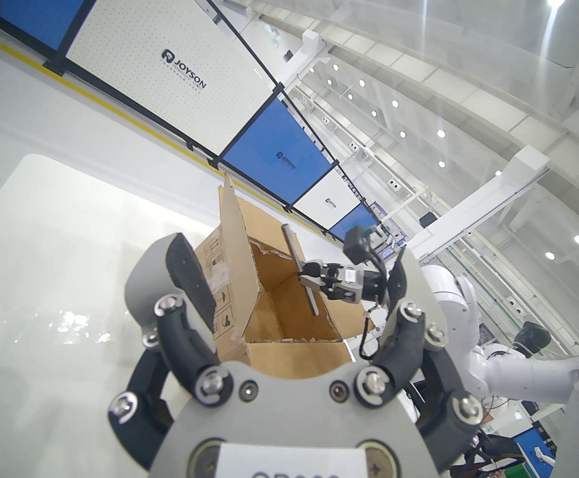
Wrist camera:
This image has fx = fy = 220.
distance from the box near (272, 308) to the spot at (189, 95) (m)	2.16
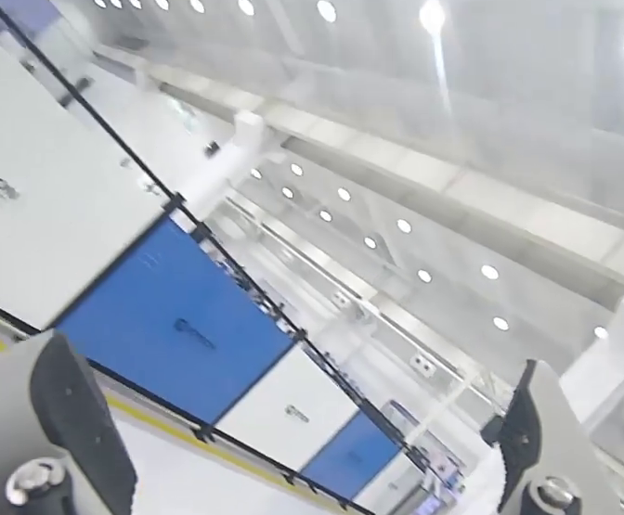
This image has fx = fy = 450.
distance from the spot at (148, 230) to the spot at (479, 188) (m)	8.04
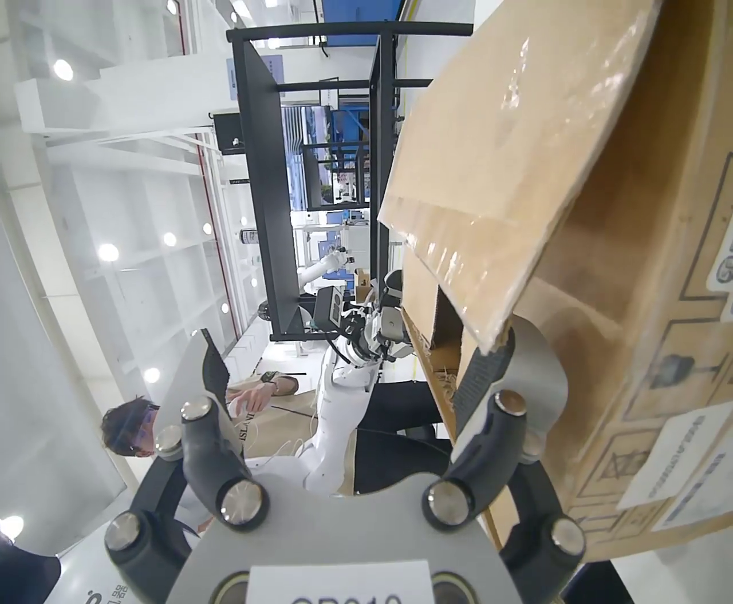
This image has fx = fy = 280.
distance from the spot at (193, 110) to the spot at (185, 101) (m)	0.13
